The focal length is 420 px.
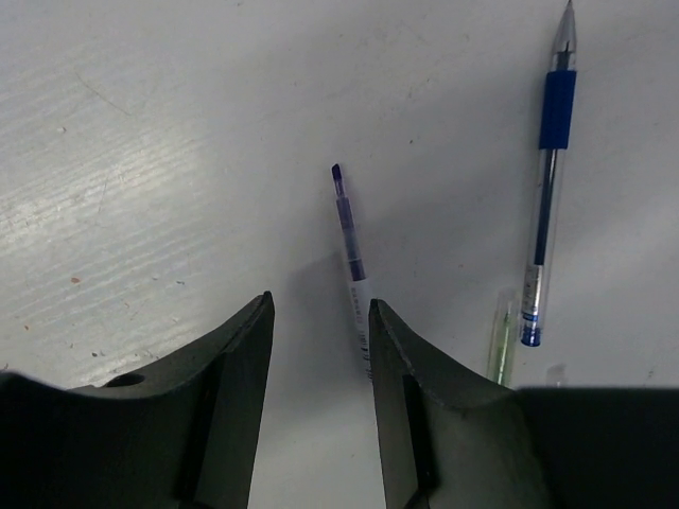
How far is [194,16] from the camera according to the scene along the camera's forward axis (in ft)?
0.477

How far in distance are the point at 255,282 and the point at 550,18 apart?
0.155 metres

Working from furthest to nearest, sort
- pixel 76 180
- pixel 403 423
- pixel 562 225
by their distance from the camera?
pixel 562 225 → pixel 76 180 → pixel 403 423

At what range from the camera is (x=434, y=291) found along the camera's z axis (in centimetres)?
17.8

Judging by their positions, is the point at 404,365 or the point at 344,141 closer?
the point at 404,365

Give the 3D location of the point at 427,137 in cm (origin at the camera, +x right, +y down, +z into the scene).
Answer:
(3.5, -4.7, 16.3)

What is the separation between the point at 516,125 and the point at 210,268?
0.135 metres

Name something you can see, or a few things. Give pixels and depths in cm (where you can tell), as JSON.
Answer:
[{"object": "green-clear pen", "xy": [501, 345]}, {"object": "blue-grip pen", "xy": [546, 191], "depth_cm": 17.0}, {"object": "thin pen", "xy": [348, 228], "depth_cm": 16.6}]

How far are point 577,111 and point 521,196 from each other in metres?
0.040

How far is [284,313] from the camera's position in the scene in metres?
0.173

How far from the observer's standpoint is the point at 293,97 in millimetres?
155

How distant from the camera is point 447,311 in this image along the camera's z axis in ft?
0.592

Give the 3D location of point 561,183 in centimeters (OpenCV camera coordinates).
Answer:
(9.4, -3.1, 17.3)

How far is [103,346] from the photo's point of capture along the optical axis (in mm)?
167

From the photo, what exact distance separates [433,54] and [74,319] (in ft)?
0.572

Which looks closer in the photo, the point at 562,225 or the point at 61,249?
the point at 61,249

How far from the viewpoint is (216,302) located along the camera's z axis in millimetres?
169

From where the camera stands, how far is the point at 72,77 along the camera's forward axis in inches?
5.72
